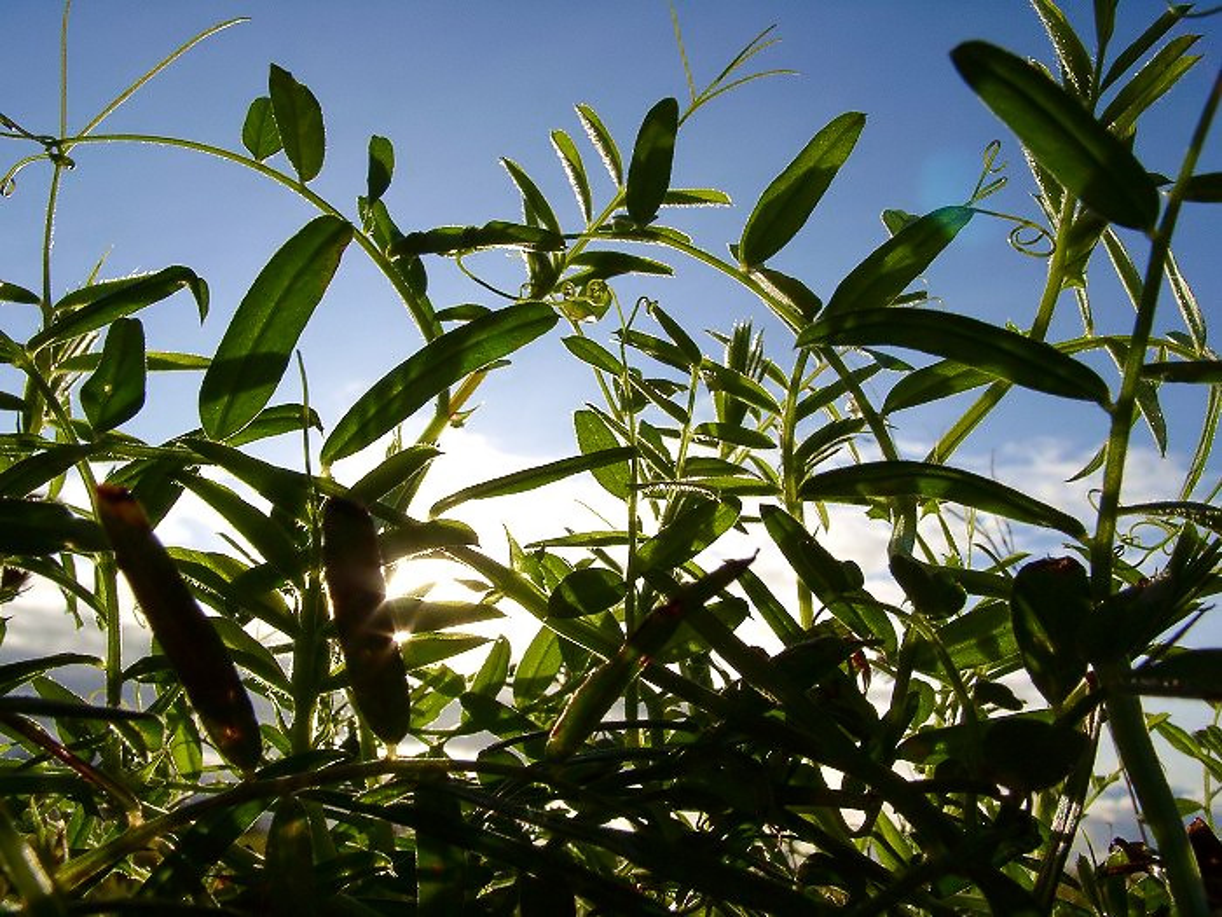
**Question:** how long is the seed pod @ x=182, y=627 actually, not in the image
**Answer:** 2.7 centimeters.

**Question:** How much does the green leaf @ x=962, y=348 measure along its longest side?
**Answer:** 3.0 centimeters.

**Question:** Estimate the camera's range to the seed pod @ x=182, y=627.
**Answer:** 13.8 centimeters.

